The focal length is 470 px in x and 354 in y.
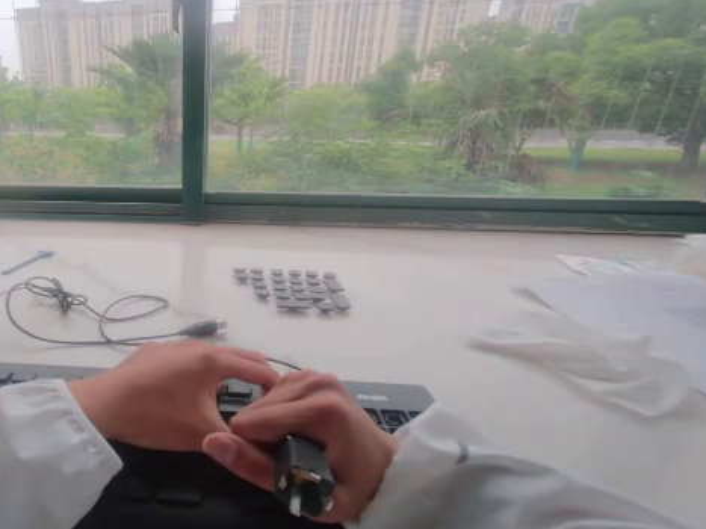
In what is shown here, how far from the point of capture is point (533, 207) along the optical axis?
1036 mm

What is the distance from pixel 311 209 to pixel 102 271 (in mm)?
466

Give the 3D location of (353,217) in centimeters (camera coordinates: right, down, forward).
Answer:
(0.1, -11.7, 94.9)

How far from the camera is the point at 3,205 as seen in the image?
82.4 centimetres

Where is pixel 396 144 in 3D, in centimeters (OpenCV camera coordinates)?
(51.6, -187.8, 595.1)

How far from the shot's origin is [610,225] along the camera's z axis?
3.524 feet

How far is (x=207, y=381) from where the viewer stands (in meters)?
0.309

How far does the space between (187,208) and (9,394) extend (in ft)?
2.162

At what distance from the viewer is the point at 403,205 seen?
3.185ft

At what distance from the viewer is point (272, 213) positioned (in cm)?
90.5

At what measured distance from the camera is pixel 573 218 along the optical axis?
3.473 ft

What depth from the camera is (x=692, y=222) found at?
1.109 meters

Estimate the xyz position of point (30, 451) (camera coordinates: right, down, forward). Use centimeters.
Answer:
(-15.7, 12.9, 21.6)

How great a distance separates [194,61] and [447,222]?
1.970 ft

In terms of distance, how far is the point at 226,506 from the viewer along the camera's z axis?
0.280m
